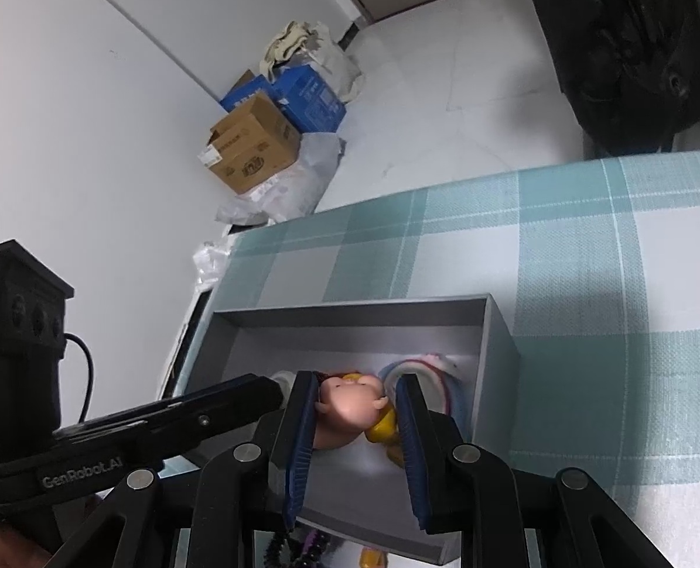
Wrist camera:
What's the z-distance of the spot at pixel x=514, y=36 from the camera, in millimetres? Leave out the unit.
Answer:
1050
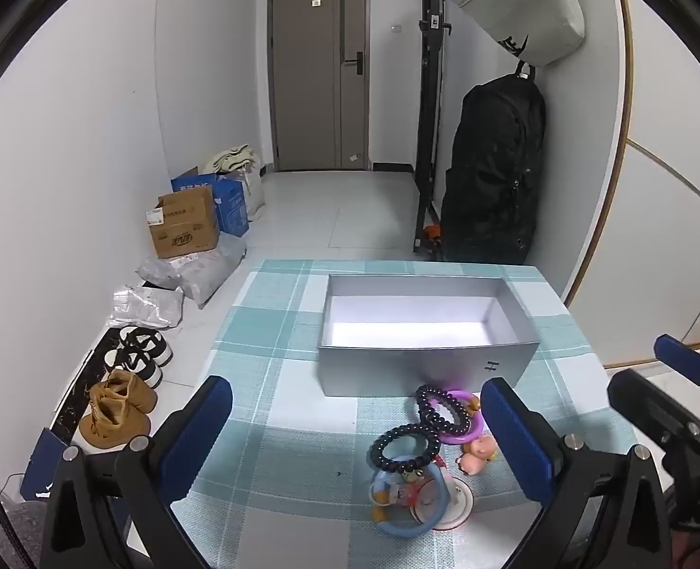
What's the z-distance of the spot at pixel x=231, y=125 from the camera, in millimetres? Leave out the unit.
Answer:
1656
